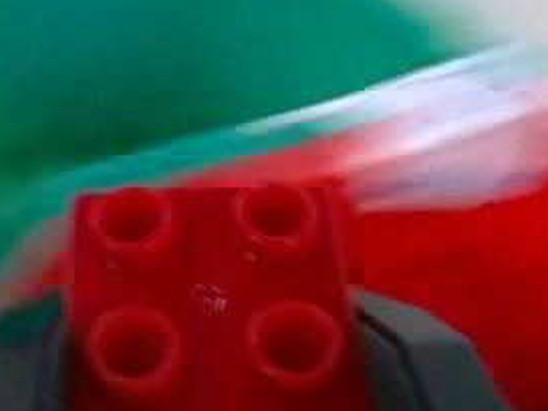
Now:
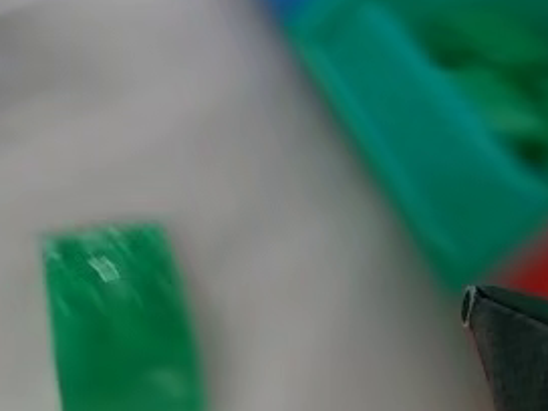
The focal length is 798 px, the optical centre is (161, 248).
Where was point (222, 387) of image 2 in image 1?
out of view
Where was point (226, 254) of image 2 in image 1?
out of view
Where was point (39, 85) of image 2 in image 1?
out of view
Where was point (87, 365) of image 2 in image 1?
out of view
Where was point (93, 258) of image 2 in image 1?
out of view
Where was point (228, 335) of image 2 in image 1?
out of view
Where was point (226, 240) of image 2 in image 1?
out of view
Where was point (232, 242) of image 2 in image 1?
out of view
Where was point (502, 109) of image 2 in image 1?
out of view
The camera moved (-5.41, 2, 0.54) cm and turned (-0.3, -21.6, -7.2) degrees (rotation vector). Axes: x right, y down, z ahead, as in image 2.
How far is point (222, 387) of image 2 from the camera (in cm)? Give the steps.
In image 1: out of view, so can't triangulate
Depth by eye ≈ 18.1 cm
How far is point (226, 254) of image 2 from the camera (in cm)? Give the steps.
In image 1: out of view, so can't triangulate
Depth by eye ≈ 21.0 cm
